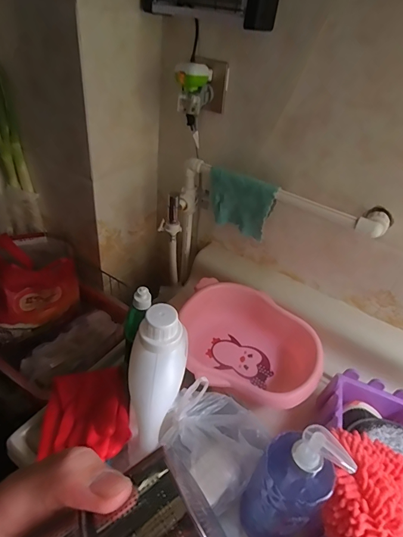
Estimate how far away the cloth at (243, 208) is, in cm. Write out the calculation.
Endpoints: (209, 176), (275, 202)
Physical size ≈ 14.6 cm
Apparent size = √((275 − 209)² + (202 − 176)²) = 71 px
Focal length ≈ 360 px
Depth = focal length × physical size ÷ apparent size = 360 × 14.6 ÷ 71 = 74.0 cm
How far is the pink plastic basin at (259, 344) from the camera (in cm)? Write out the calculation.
Endpoints: (179, 312), (321, 376)
Physical size ≈ 31.6 cm
Apparent size = √((321 − 179)² + (376 − 312)²) = 156 px
Depth = focal length × physical size ÷ apparent size = 360 × 31.6 ÷ 156 = 72.9 cm
